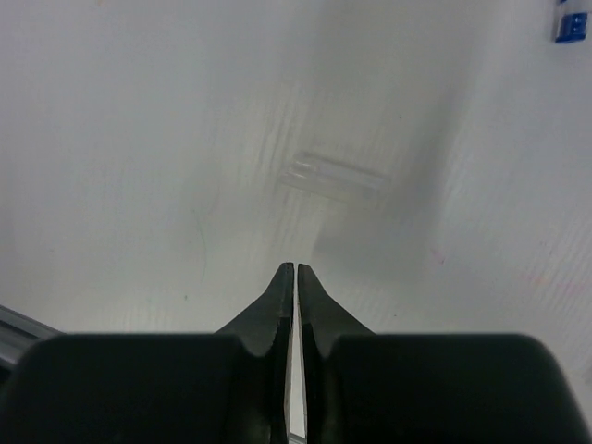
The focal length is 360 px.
From the lens, the surface at 130,110 is about 17.2 cm away.
In this photo, of the surface at 343,100 and the surface at 78,136, the more distant one is the surface at 78,136.
Between the surface at 91,224 and the surface at 535,24, the more distant from the lens is the surface at 91,224.
As far as I can tell, the surface at 328,135 is 15.2 cm from the camera.
Seen from the camera, the surface at 17,38 lies at a depth of 17.5 cm.
